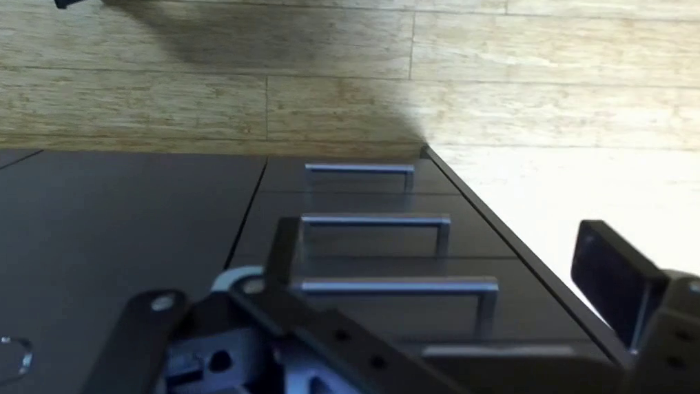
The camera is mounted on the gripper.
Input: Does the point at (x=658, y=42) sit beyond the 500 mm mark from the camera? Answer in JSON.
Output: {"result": true}
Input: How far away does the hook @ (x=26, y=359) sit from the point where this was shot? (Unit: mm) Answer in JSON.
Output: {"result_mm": 362}
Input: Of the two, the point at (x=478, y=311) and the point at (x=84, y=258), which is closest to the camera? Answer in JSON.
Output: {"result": "point at (x=478, y=311)"}
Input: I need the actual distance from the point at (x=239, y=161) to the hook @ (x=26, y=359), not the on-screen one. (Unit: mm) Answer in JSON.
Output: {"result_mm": 613}
